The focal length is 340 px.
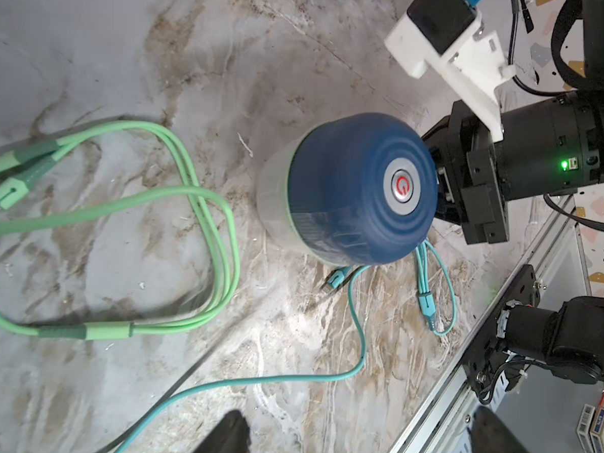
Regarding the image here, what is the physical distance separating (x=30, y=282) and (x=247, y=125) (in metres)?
0.15

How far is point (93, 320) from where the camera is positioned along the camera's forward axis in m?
0.22

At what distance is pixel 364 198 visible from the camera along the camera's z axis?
16.1cm

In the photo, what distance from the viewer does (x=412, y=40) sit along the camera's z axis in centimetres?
19.1

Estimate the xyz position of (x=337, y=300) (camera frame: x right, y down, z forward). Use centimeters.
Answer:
(3.4, 6.2, 30.0)

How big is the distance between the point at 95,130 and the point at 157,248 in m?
0.07

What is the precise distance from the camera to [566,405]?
0.56m

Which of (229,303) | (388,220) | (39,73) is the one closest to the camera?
(388,220)

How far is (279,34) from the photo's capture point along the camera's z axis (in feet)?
0.89

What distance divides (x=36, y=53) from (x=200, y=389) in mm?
203

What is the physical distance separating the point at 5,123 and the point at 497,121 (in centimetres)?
26.1

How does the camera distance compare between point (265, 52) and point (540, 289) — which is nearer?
point (265, 52)

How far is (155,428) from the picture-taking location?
0.23 meters

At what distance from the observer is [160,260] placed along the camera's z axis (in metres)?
0.23

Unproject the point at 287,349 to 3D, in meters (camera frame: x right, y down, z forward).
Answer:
(-0.009, 0.093, 0.276)

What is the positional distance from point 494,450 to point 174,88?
24.4 cm

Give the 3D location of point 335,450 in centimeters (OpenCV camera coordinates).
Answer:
(3.2, 18.7, 30.0)

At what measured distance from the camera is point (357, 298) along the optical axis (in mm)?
310

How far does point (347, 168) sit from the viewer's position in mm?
165

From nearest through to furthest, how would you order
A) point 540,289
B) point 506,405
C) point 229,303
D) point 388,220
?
1. point 388,220
2. point 229,303
3. point 506,405
4. point 540,289

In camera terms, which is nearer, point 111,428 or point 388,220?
point 388,220

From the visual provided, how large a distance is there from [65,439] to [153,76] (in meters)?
0.20

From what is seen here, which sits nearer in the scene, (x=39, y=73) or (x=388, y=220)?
(x=388, y=220)
